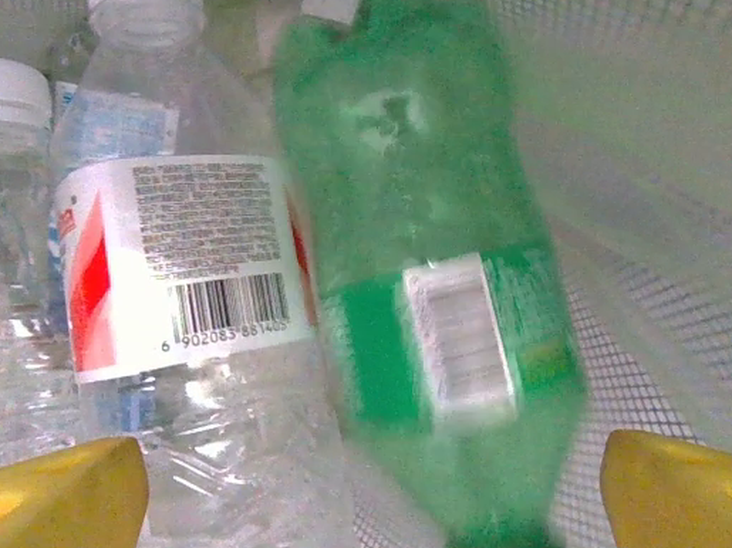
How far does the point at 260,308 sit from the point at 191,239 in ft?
0.074

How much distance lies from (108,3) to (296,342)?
10.0 centimetres

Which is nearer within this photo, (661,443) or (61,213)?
(661,443)

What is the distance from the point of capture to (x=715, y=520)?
0.215 ft

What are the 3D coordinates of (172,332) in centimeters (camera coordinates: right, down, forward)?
(-4.2, 1.3, 12.2)

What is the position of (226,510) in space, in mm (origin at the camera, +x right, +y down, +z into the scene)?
(-32, 54, 128)

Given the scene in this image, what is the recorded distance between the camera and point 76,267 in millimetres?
127

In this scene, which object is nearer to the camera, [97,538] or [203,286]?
[97,538]

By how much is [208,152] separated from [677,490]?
11.8 centimetres

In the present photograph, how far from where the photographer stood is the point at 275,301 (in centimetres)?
13.4

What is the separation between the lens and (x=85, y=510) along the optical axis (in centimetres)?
7.7

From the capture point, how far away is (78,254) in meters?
0.127

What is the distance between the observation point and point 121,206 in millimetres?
126

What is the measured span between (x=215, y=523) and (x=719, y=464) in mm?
102

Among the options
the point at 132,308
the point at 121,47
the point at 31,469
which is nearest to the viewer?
the point at 31,469

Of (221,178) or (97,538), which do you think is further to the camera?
(221,178)

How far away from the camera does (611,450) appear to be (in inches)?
3.62

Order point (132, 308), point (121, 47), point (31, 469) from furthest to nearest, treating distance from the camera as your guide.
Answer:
point (121, 47) → point (132, 308) → point (31, 469)

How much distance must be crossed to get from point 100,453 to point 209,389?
43 mm

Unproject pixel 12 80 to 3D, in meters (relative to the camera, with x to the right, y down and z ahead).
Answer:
(-0.103, -0.057, 0.159)

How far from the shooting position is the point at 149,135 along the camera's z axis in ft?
0.439

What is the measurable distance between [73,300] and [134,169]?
3.4 cm

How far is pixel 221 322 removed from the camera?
0.126 meters
